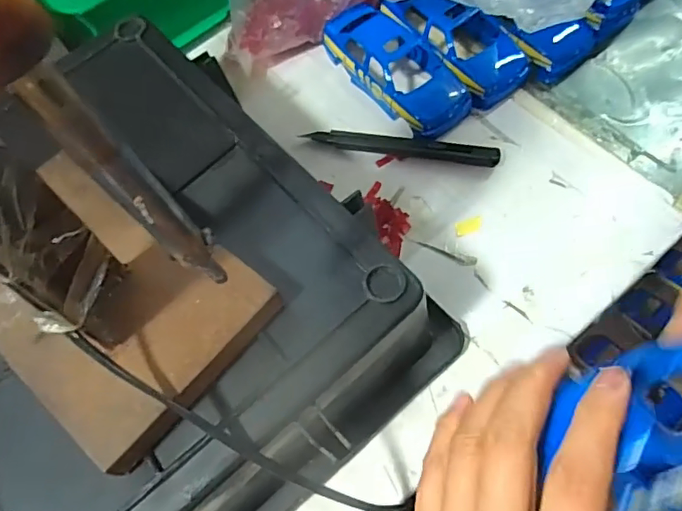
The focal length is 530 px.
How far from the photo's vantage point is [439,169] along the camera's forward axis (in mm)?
380

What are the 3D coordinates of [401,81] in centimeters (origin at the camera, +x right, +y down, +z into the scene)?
(4.8, -13.7, 41.7)

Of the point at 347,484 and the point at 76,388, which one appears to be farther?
the point at 347,484

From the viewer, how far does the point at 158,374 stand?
23.2cm

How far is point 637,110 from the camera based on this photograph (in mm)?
384

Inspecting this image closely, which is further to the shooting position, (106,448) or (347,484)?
(347,484)

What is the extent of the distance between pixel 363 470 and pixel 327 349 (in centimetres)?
9.9

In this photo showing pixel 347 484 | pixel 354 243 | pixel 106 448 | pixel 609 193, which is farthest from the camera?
pixel 609 193

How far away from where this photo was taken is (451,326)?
32.9 centimetres

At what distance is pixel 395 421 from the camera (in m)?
0.315

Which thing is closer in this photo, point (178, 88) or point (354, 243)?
point (354, 243)

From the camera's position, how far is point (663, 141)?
374 millimetres

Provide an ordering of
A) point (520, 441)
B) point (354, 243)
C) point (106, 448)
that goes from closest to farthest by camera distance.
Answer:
point (520, 441)
point (106, 448)
point (354, 243)

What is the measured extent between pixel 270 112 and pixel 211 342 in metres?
0.236

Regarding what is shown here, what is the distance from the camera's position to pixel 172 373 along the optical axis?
231 mm

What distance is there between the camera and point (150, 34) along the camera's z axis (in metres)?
0.347

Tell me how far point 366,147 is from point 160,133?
0.492 ft

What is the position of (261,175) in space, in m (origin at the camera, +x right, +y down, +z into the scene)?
(-0.043, -0.044, 0.292)

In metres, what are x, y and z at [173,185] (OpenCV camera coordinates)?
(-0.092, -0.039, 0.296)

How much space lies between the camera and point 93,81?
1.074 ft

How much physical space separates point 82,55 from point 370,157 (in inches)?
7.79

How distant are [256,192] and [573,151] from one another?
0.758 feet

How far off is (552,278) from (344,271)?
156 mm
